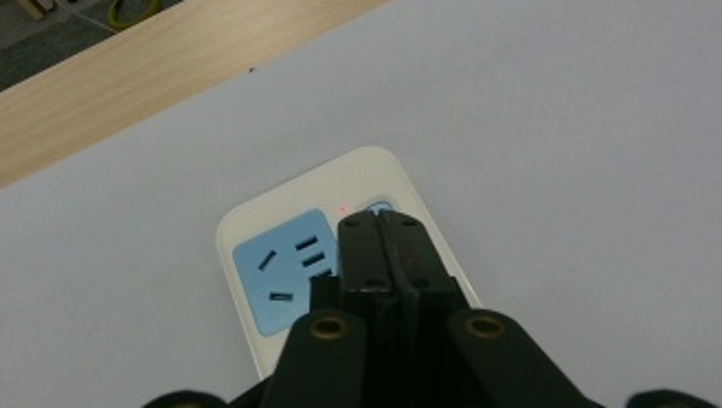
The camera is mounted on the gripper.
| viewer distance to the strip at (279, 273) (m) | 0.16 |
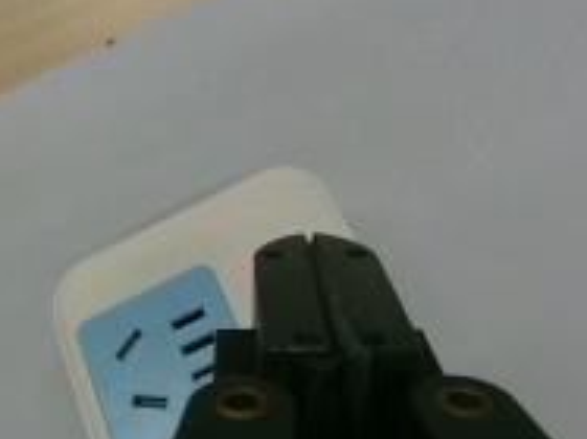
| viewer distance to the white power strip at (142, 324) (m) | 0.15 |
